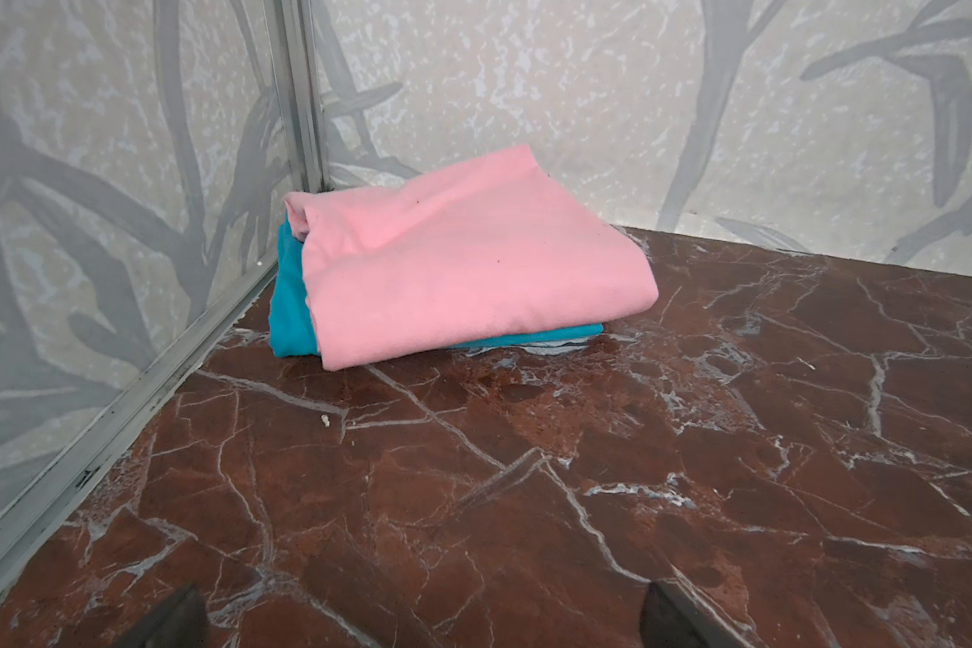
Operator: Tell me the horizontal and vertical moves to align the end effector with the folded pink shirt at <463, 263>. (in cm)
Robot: 2.8 to the right / 1.3 up
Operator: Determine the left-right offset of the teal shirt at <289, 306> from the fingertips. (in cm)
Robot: 8.2 to the left
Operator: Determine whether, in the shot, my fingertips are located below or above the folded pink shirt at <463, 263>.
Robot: below
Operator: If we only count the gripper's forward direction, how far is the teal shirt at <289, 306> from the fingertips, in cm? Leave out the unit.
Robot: 20.4
